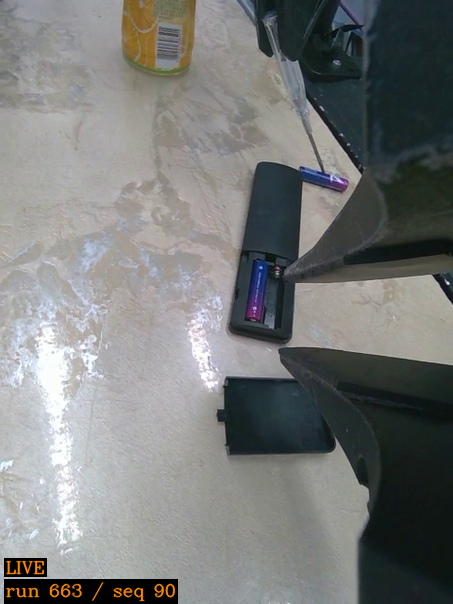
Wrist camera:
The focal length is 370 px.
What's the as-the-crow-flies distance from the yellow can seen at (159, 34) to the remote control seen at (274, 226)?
about 8.1 inches

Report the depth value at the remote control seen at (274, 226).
about 9.9 inches

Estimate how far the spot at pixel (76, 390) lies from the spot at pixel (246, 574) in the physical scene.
about 4.4 inches

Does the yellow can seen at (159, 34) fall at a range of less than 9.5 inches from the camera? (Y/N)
N

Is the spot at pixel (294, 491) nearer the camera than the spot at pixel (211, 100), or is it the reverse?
the spot at pixel (294, 491)

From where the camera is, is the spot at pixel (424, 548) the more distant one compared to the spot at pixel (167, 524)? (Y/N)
N

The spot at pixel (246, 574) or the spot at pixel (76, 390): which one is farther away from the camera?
the spot at pixel (76, 390)

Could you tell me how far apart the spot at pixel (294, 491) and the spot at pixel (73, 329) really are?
about 5.5 inches

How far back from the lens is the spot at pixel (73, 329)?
about 7.6 inches

